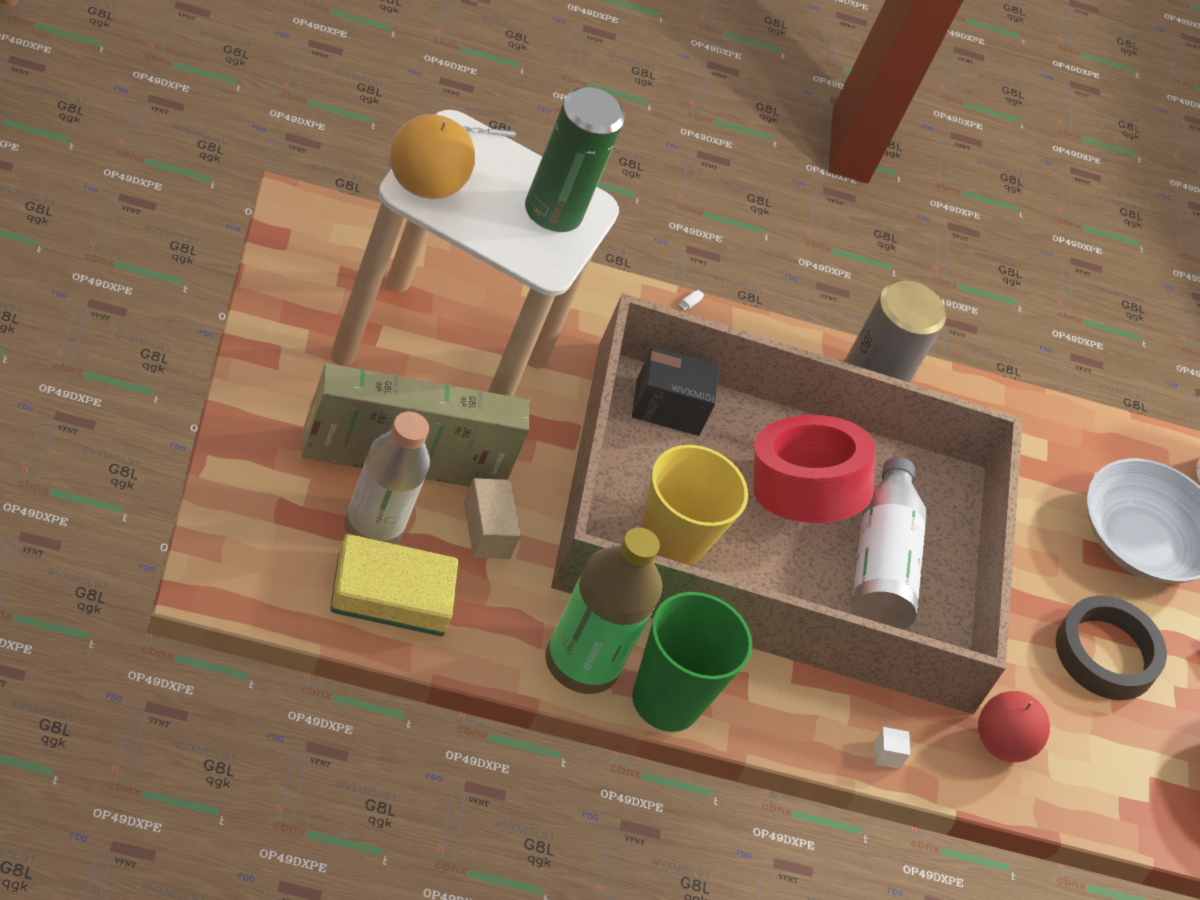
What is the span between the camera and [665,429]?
2.783m

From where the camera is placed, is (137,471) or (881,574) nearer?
(881,574)

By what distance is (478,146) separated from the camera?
2628 mm

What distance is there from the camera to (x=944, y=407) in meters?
2.815

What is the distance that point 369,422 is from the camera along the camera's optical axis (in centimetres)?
260.5

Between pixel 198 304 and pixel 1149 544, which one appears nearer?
pixel 1149 544

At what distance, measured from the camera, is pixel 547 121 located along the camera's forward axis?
420.7 cm

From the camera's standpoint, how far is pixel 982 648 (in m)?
2.687

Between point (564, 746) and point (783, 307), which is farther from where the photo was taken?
point (783, 307)

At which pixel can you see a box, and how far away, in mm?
(675, 391), 2747 mm

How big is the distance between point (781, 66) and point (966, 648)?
6.091ft

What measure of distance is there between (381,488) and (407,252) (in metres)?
0.305

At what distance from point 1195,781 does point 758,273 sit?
1.566 meters

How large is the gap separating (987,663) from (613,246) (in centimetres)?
157.4

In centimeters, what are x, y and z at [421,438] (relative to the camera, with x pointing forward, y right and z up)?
(250.7, -15.0, 1.0)

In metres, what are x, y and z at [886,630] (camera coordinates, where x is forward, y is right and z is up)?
(2.614, 0.251, -0.158)

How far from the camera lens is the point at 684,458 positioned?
2.674 metres

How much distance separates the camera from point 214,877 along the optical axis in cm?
331.4
